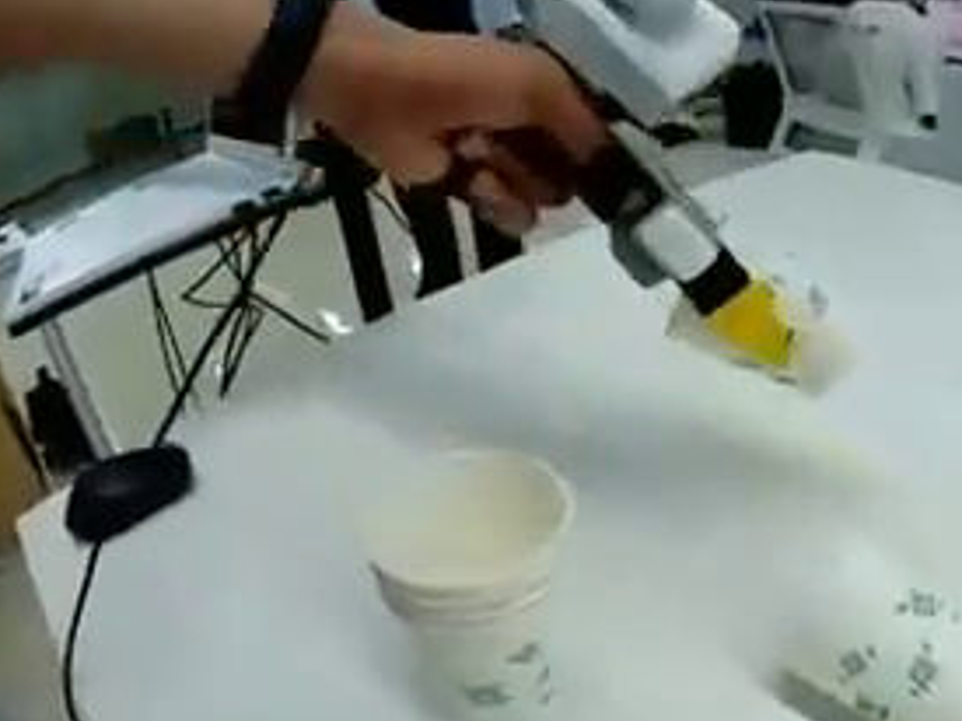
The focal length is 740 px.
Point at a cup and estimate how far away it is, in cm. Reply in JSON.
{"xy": [467, 533], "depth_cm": 25.5}
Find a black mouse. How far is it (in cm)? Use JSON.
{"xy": [117, 491], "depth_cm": 44.5}
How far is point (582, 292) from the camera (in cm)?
64.8
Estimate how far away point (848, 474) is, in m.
0.400
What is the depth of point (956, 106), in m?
2.026
